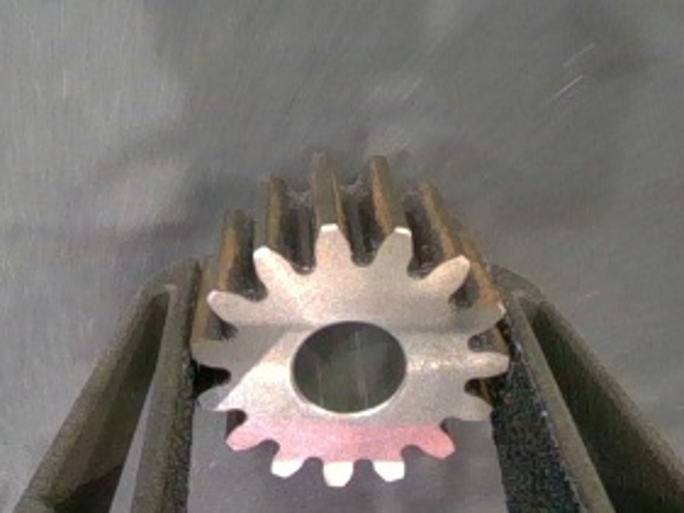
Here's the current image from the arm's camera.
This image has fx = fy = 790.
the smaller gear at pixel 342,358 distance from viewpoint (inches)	4
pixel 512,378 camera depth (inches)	4
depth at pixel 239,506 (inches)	7
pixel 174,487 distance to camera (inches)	3
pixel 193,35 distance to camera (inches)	5
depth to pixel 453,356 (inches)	4
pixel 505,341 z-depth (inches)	4
